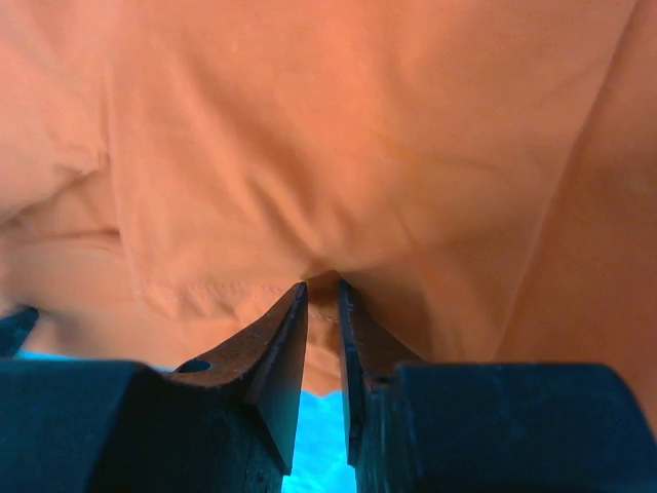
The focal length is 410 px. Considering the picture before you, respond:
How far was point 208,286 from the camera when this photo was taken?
167mm

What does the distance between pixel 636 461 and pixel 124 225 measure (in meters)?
0.173

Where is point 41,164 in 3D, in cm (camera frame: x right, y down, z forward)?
(-13.0, -3.5, 17.6)

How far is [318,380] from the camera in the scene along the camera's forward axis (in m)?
0.166

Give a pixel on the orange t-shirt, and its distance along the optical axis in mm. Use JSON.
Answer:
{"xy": [340, 154], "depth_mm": 120}

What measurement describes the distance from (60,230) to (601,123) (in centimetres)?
25.6

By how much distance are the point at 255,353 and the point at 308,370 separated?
0.086m

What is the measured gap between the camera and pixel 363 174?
0.118 metres

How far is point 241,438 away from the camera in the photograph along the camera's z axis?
0.065m

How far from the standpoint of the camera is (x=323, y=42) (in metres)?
0.106

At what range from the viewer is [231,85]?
123 mm

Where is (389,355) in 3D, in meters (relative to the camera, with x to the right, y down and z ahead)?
(0.011, 0.023, 0.083)

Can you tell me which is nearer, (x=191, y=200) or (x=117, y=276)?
(x=191, y=200)

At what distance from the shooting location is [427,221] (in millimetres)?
114

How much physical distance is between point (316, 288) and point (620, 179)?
0.096 m

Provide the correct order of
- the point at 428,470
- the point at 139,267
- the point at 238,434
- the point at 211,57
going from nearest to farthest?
the point at 428,470 → the point at 238,434 → the point at 211,57 → the point at 139,267

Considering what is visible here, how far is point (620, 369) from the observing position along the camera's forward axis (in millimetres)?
108

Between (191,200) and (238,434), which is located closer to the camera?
(238,434)
